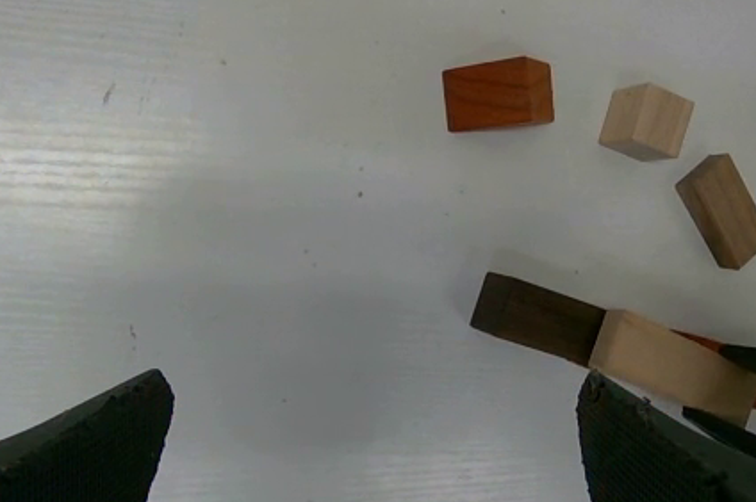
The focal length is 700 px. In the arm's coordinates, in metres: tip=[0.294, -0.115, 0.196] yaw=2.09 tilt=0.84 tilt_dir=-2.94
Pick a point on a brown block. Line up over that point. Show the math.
Brown block: at (649, 118)
Going straight down, the gripper lands at: (252, 301)
Gap right in the picture ≈ 0.188 m
Gap up in the picture ≈ 0.089 m
Picture right, in the arm's axes = (cos(yaw), sin(yaw)) = (cos(2.09), sin(2.09)) = (-0.496, 0.868)
Picture up, in the arm's axes = (-sin(yaw), cos(yaw)) = (-0.868, -0.496)
Move = gap right × picture right + gap up × picture up = 0.188 × (-0.496, 0.868) + 0.089 × (-0.868, -0.496) = (-0.170, 0.119) m
Target = tip + move = (0.294, -0.115) + (-0.170, 0.119) = (0.124, 0.004) m
Distance to move = √((-0.170)² + 0.119²) = 0.208 m
Lined up before moving (within 0.02 m)? 0.208 ≥ 0.02, so no
